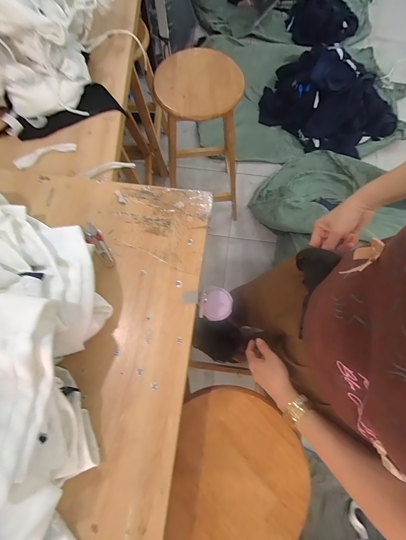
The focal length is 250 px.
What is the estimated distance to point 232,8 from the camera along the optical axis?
166.1cm

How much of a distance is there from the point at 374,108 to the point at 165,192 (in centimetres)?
155.1

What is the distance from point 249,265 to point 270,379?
84.8cm

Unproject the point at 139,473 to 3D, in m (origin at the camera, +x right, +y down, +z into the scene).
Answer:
(-0.091, 0.293, 0.356)

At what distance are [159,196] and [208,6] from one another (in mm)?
2074

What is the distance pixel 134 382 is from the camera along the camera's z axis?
1.283 ft

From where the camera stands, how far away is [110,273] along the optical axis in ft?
1.43

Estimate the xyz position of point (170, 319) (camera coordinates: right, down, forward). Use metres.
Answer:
(-0.055, 0.083, 0.415)

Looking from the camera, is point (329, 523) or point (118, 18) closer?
point (118, 18)

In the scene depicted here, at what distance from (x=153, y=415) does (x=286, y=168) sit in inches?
54.49

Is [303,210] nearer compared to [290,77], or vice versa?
[303,210]

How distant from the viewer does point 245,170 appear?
138.8 cm

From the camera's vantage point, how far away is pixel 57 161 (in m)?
0.55

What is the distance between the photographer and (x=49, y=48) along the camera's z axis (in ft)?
1.69

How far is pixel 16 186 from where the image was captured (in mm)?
480

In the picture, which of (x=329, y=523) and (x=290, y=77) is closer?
(x=329, y=523)

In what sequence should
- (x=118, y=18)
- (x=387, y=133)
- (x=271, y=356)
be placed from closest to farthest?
(x=271, y=356), (x=118, y=18), (x=387, y=133)

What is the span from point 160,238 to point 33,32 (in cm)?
49.3

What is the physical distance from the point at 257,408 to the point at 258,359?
0.09m

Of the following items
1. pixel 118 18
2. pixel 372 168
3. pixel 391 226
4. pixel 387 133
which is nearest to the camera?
pixel 118 18

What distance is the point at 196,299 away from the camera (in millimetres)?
426

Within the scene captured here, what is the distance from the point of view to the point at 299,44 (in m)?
1.59

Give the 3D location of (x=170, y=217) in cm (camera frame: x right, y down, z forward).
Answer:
(-6.1, -9.8, 46.6)
